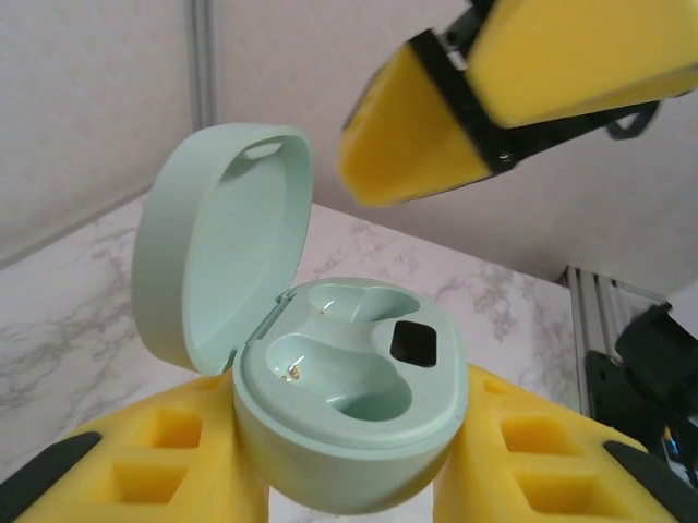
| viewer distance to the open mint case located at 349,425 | 5.8 cm. |
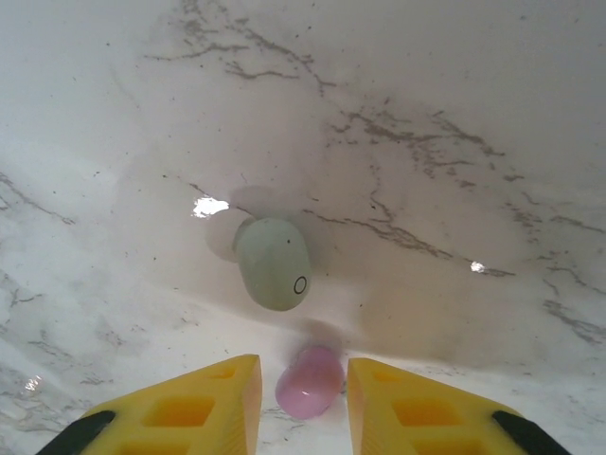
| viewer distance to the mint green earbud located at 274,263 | 7.7 cm. |
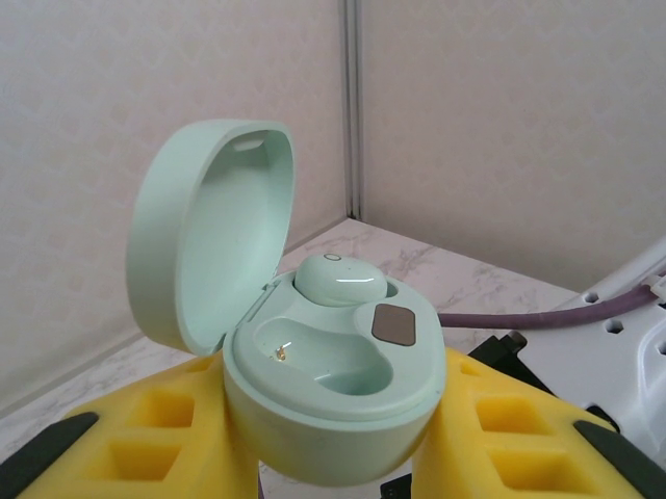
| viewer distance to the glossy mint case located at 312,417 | 5.9 cm. |
